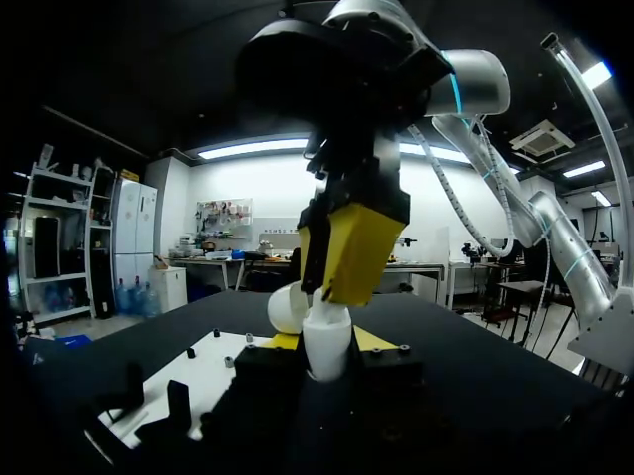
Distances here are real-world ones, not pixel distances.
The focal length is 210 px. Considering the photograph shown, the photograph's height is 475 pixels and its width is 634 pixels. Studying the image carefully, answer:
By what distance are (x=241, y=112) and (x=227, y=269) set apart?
8.540 feet

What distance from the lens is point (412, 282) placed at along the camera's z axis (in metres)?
2.978

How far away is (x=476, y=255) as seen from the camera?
7.393 ft

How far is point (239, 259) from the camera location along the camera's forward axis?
2.646 m

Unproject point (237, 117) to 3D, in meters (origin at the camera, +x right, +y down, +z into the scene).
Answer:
(-1.398, -2.076, 3.015)

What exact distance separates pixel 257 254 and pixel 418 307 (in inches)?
91.81

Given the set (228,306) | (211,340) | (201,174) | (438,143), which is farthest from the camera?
(201,174)

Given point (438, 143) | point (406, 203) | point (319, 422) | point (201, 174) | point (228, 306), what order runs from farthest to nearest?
point (201, 174)
point (438, 143)
point (228, 306)
point (319, 422)
point (406, 203)

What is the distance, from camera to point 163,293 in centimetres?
204.4

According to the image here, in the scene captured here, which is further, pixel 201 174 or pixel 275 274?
pixel 201 174

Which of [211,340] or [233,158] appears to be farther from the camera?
[233,158]

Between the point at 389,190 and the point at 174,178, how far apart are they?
4.158 m

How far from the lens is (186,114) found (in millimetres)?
2749

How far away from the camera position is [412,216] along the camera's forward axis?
300.8 cm

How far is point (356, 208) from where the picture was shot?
0.077 metres

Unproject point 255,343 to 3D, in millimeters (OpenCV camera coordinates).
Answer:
(-97, 159, 281)

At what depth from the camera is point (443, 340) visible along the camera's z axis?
276mm

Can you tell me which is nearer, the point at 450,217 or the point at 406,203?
the point at 406,203

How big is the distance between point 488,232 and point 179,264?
540.4cm

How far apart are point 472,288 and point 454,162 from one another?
228.2 centimetres

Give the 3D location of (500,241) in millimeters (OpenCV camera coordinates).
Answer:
(3248, 24, 2688)

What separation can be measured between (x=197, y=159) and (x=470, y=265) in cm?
494.7

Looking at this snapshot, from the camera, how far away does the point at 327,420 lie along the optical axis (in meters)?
0.135
